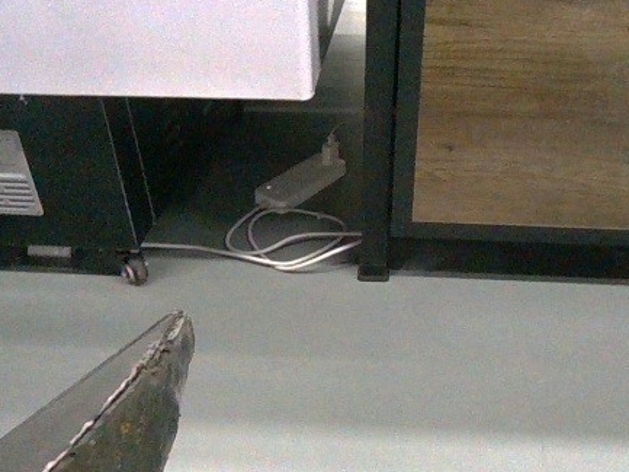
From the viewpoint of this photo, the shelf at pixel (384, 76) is 78 centimeters away.
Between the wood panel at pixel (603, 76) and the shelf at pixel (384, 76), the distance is 29 centimeters.
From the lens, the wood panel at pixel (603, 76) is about 73 centimeters away.
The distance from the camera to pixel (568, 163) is 81 centimeters.
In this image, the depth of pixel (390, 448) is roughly 73 centimeters.
